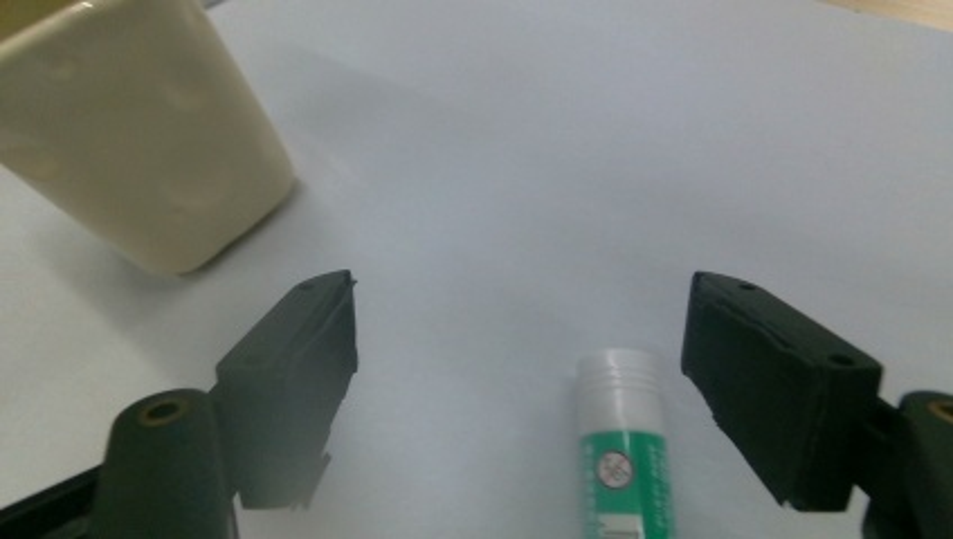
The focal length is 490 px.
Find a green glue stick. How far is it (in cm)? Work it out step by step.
Position in the image: (625, 510)
Edge pixels: (580, 447), (663, 442)
Size in pixels = sqrt((663 - 580)**2 + (447 - 442)**2) = 83 px
Actual size ~ 2.3 cm
Depth = focal length * actual size / size in pixels = 490 * 2.3 / 83 = 13.6 cm
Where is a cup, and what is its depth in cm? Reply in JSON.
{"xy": [140, 140], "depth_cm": 16.7}
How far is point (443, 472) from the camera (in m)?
0.163
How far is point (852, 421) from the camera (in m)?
0.066
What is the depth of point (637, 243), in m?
0.201
